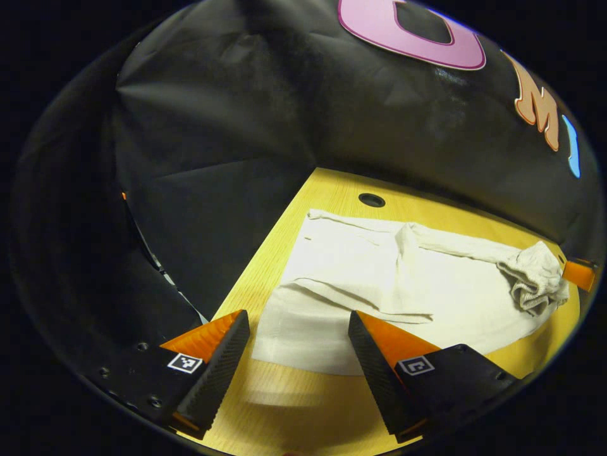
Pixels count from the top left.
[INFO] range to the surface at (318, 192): 38 centimetres
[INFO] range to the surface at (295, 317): 16 centimetres
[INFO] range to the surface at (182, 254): 47 centimetres
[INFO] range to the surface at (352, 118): 32 centimetres
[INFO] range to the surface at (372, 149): 37 centimetres
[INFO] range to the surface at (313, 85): 28 centimetres
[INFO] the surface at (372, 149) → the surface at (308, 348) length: 40 centimetres
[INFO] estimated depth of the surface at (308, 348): 14 centimetres
